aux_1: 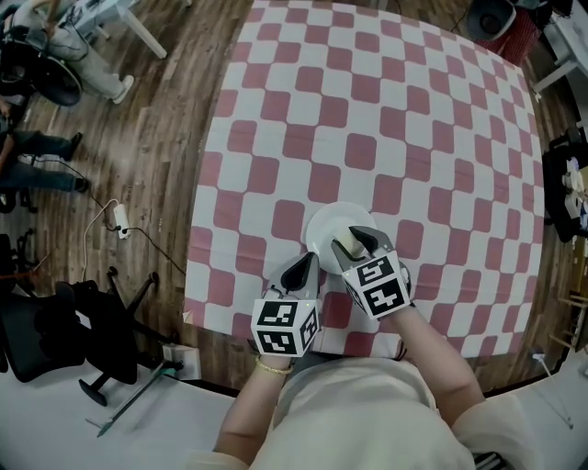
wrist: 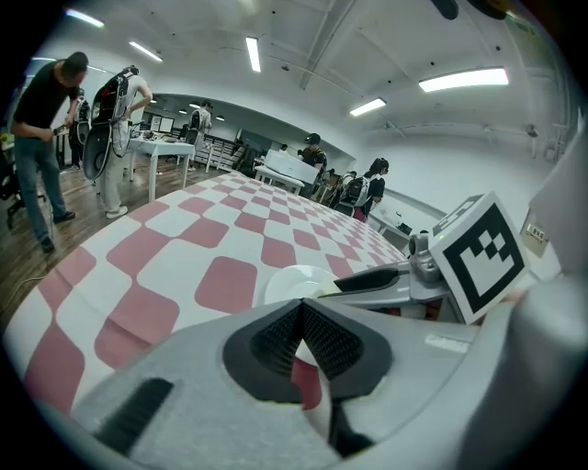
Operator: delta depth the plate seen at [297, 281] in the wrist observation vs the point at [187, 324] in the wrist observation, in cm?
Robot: 10.3 centimetres
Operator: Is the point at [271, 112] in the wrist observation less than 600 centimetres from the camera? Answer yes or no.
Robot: Yes
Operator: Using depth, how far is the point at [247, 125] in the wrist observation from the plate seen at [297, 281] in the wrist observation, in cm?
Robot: 548.1 centimetres
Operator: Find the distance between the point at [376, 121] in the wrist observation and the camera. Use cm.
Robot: 299.6 centimetres
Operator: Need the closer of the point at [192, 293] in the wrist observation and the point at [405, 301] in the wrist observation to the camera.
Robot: The point at [405, 301] in the wrist observation
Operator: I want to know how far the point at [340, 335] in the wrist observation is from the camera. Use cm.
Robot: 6.5 centimetres
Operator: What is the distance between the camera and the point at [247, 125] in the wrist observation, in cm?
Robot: 385.5 centimetres
